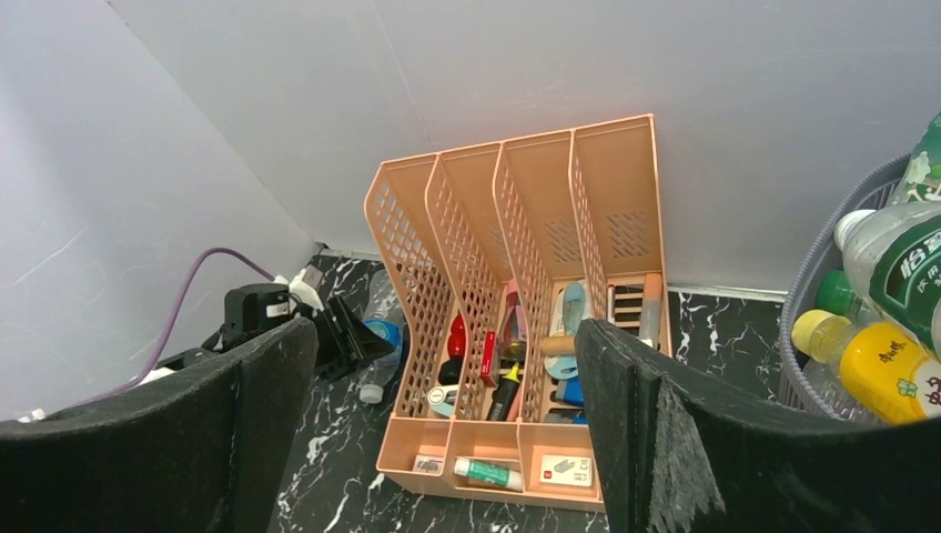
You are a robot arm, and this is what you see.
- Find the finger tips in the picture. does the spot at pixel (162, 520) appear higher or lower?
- lower
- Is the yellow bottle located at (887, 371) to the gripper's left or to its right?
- right
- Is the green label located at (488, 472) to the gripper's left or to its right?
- right
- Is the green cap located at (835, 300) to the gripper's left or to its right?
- right
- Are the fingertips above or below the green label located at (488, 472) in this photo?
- above
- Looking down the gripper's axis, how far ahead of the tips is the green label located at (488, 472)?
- 88mm
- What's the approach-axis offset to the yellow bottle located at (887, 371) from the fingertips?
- 29mm
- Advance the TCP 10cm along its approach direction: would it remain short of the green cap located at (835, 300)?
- no
